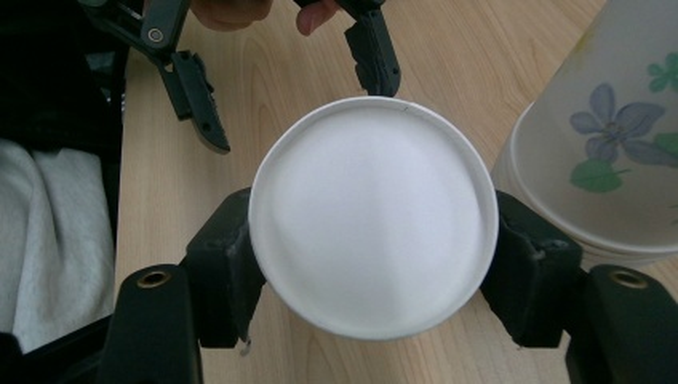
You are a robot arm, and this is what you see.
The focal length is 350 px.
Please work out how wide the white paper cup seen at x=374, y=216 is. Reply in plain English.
About 5.4 centimeters, judging by the image.
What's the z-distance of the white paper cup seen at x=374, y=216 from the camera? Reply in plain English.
Roughly 7.7 centimeters.
